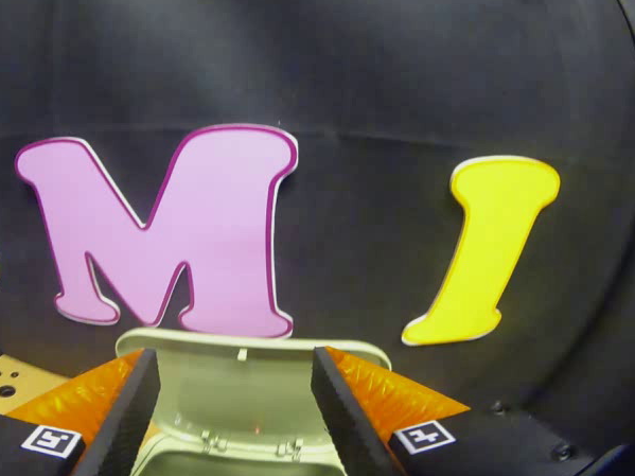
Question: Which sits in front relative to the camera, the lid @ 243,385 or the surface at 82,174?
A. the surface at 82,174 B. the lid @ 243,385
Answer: B

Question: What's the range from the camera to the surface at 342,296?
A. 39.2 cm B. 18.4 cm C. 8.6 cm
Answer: A

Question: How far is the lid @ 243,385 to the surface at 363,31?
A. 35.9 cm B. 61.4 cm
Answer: A

